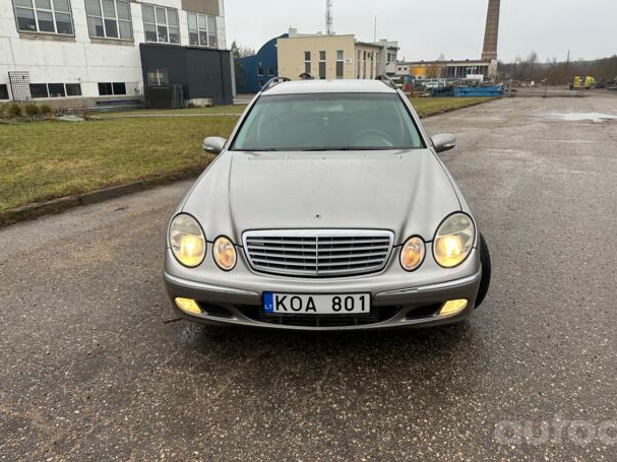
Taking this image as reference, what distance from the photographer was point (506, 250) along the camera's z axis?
174 inches

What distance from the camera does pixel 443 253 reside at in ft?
8.15

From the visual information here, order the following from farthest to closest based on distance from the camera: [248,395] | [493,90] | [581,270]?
1. [493,90]
2. [581,270]
3. [248,395]

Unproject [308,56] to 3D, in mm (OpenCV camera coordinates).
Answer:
(12, -23635, 63825)

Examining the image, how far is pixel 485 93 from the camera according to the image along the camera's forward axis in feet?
144

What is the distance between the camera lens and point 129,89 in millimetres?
29036

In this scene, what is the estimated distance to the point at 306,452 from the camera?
205 centimetres

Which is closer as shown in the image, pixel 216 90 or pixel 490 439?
pixel 490 439

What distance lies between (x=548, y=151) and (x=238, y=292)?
10.4 m

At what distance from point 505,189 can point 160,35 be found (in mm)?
28935

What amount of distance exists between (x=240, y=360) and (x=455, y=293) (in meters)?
1.27

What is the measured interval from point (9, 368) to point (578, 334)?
3401 mm

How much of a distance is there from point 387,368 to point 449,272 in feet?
2.15

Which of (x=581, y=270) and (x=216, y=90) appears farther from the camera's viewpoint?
(x=216, y=90)

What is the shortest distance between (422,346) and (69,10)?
93.8ft

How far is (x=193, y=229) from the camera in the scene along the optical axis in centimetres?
266

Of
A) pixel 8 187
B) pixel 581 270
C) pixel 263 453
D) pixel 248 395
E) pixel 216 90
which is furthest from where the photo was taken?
pixel 216 90

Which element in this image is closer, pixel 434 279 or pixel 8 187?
pixel 434 279

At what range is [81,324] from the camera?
126 inches

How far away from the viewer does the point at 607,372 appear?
2541mm

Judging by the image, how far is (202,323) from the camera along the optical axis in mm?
2638

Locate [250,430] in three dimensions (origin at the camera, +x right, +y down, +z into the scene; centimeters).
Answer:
(-27, 92, 219)

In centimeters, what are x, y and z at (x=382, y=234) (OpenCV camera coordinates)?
(39, 2, 244)
